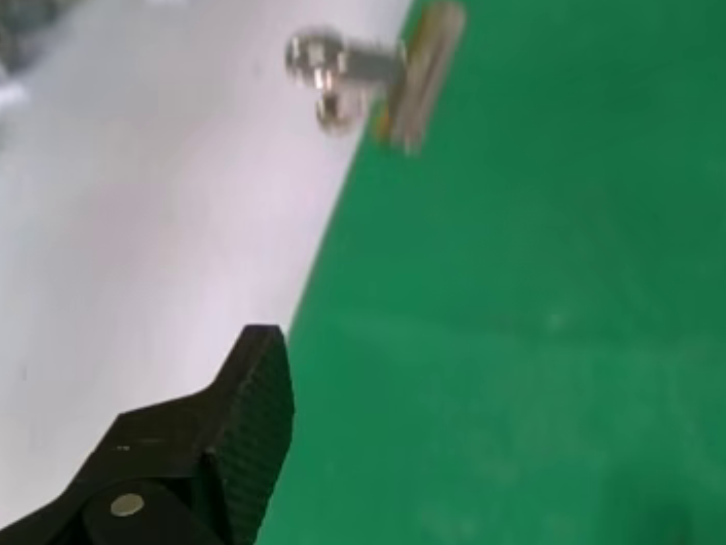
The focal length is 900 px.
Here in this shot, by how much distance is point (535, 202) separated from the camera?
29.8cm

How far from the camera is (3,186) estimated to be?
0.535 meters

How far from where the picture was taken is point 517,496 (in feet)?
0.786

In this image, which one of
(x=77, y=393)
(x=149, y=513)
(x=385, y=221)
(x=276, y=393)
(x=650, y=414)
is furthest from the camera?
(x=77, y=393)

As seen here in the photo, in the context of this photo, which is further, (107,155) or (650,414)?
(107,155)

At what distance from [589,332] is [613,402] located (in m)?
0.025

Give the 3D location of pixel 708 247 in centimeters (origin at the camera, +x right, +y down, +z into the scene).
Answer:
(10.9, -0.8, 27.1)

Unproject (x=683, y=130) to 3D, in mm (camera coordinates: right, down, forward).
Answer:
(112, -50, 300)

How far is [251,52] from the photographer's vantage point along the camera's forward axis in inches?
21.11

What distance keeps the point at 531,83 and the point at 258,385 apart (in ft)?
0.726

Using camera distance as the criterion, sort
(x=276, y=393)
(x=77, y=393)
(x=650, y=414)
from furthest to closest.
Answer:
(x=77, y=393), (x=650, y=414), (x=276, y=393)

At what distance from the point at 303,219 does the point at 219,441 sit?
33.3cm

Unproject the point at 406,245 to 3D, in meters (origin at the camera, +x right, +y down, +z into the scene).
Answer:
(0.015, -0.009, 0.297)

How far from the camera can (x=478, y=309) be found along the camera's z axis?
0.276 metres

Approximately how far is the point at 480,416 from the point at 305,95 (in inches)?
11.44

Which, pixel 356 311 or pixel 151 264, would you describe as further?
pixel 151 264

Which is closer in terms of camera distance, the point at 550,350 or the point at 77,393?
the point at 550,350

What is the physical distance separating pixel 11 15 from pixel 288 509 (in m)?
0.449

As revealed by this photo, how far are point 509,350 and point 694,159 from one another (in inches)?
3.80

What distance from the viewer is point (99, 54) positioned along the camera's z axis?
1.882 feet

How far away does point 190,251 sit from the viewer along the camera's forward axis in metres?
0.467

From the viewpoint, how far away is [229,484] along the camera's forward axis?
0.418ft

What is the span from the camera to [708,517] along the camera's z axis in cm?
22.1
